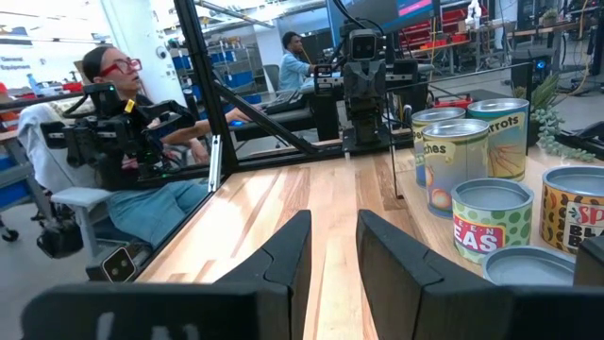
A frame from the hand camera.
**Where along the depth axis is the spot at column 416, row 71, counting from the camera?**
Roughly 562 millimeters.

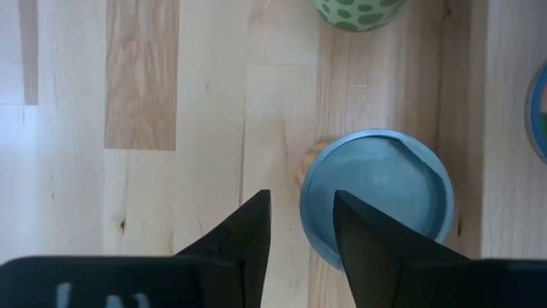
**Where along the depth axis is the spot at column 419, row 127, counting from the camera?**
Roughly 177 millimeters.

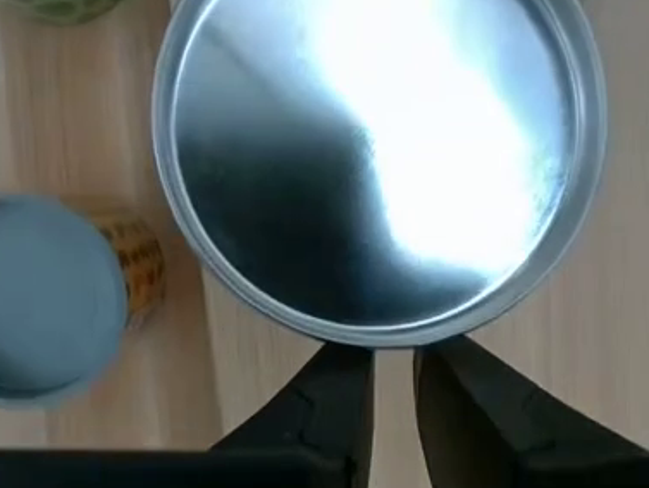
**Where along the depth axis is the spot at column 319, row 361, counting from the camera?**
Roughly 83 millimeters.

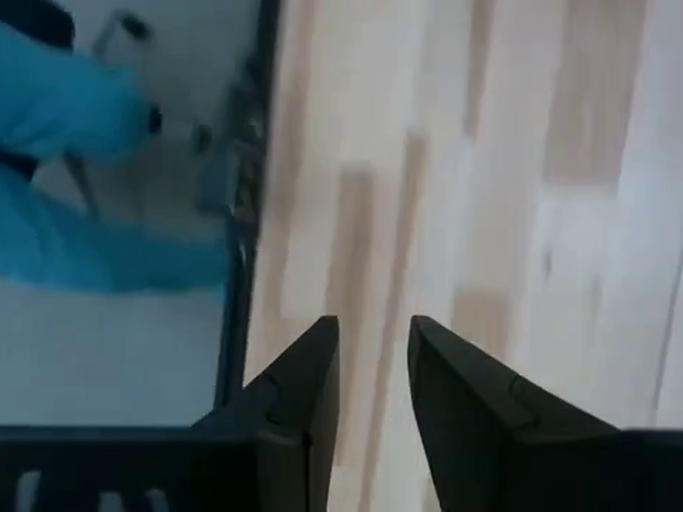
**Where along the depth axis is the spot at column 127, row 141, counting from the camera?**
Roughly 717 millimeters.

